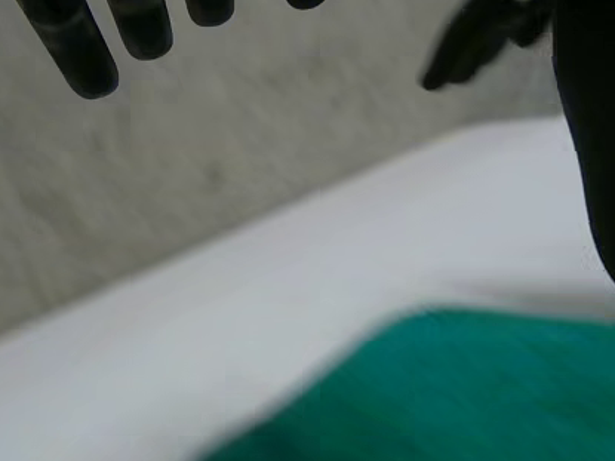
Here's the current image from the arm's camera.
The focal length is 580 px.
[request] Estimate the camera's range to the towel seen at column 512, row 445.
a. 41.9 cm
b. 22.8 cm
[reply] b
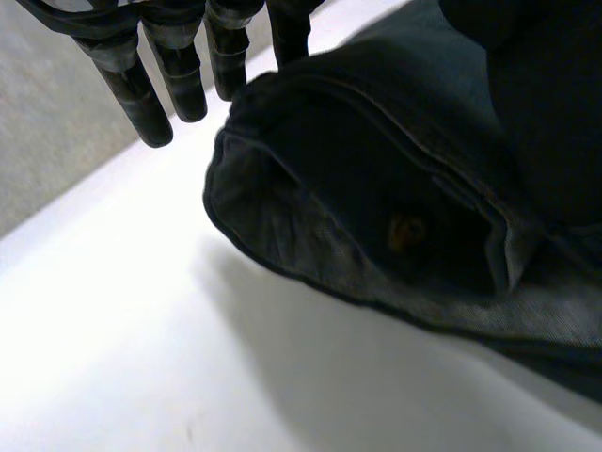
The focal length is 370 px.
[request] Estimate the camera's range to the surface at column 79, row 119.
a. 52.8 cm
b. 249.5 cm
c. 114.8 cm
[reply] a
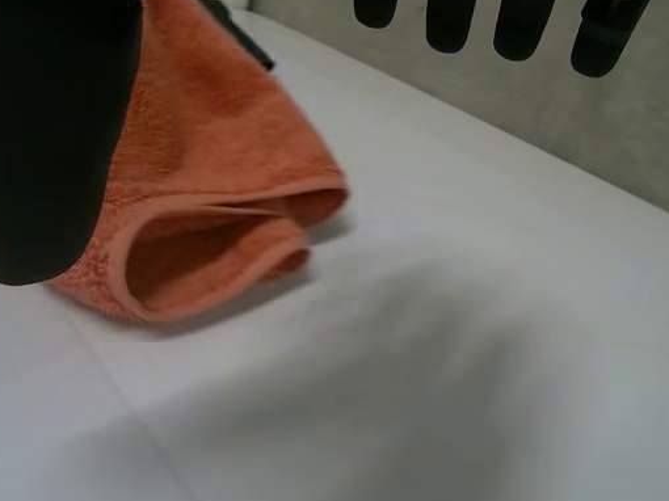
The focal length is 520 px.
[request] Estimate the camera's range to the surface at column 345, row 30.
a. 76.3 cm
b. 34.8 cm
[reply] a
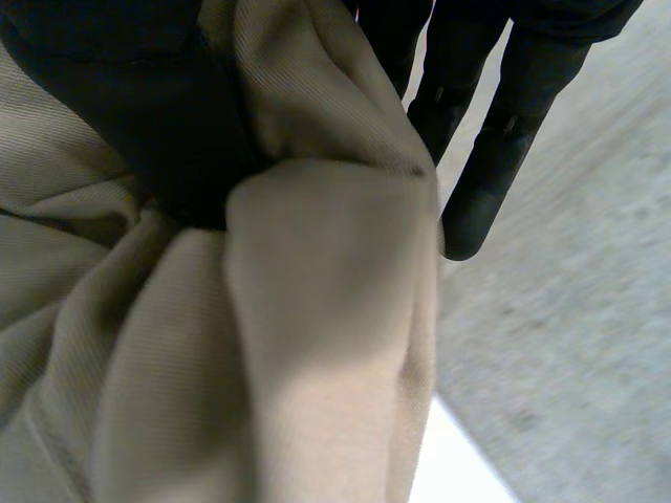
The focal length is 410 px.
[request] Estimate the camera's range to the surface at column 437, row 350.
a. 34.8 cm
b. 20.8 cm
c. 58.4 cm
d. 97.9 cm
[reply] c
